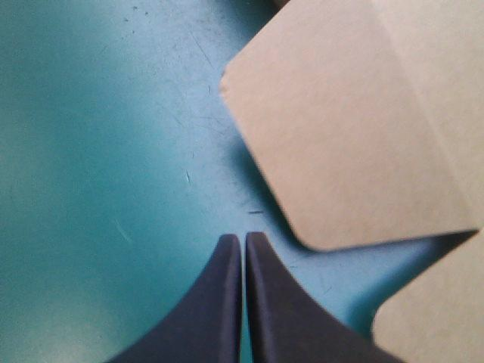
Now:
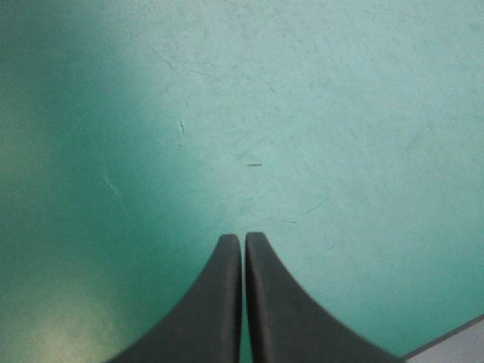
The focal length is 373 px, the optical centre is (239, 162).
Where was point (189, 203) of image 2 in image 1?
[195, 250]
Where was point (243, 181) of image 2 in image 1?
[245, 228]
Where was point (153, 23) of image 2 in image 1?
[161, 81]
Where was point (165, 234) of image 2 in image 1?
[173, 280]
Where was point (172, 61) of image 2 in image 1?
[178, 116]
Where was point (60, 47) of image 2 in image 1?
[77, 104]
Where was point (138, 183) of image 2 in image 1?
[148, 231]
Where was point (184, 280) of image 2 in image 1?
hidden
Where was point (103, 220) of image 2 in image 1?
[115, 267]
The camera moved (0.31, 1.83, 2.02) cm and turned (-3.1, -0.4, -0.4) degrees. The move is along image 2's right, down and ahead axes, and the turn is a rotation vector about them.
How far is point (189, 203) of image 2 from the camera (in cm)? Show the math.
Same point in image 1: (195, 250)
Lens distortion: small
Without the rotation = (195, 250) rotated by (3.1, 0.4, 0.4) degrees = (198, 229)
Shift in y = 229 - 203 = 26 px
Pixels from centre = 229 - 162 = 67 px
Depth = (focal length * move down - pixels from centre * move ahead) / shift = (373 * 1.83 - 67 * 2.02) / 26 = (682.59 - 135.34) / 26 = 547.25 / 26 = 21.0 cm
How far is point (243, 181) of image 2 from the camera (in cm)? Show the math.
Same point in image 1: (245, 228)
Lens distortion: small
Without the rotation = (245, 228) rotated by (3.1, 0.4, 0.4) degrees = (247, 207)
Shift in y = 207 - 181 = 26 px
Pixels from centre = 207 - 162 = 45 px
Depth = (focal length * move down - pixels from centre * move ahead) / shift = (373 * 1.83 - 45 * 2.02) / 26 = (682.59 - 90.9) / 26 = 591.69 / 26 = 22.8 cm
